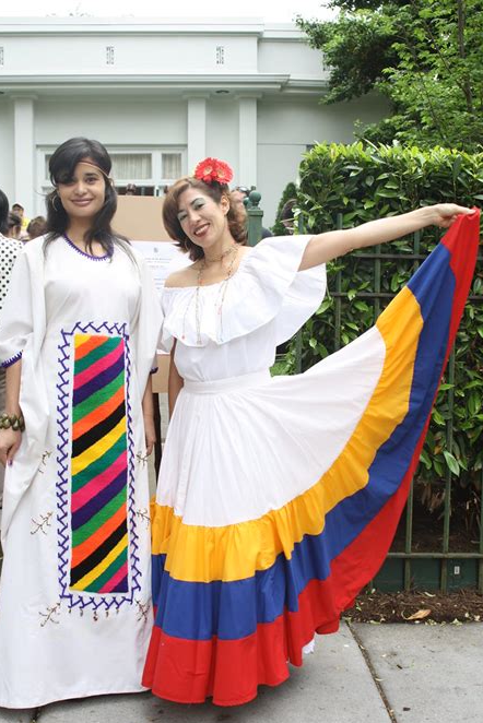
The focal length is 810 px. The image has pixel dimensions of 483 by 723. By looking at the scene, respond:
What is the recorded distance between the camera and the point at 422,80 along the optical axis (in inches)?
234

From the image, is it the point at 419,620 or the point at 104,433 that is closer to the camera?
the point at 104,433

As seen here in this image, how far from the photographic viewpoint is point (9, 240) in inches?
214

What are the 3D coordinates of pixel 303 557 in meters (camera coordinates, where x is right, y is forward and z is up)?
(0.24, 3.11, -0.75)

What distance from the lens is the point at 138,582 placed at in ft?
10.5

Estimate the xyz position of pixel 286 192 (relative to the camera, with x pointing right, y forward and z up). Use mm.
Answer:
(815, 14672, 3033)

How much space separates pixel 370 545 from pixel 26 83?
54.7 ft

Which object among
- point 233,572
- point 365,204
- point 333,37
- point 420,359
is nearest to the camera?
point 233,572

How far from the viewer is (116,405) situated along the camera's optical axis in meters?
3.19

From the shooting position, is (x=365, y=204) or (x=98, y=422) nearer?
(x=98, y=422)

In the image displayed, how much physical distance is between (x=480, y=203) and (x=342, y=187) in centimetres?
71

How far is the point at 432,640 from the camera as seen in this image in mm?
3713

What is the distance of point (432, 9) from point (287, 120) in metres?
12.6

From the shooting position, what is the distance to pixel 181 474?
3.10 meters

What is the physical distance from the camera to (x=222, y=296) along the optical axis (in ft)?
10.1

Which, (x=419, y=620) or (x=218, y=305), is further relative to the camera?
(x=419, y=620)

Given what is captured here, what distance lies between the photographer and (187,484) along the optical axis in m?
3.07

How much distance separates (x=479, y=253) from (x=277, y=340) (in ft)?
4.63

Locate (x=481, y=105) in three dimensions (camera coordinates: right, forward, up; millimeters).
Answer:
(1671, 5703, 1785)

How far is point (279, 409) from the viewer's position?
314cm

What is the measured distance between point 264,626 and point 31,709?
3.21ft

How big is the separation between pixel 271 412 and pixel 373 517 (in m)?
0.65

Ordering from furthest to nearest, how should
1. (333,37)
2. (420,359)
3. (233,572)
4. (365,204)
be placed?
(333,37) > (365,204) > (420,359) > (233,572)
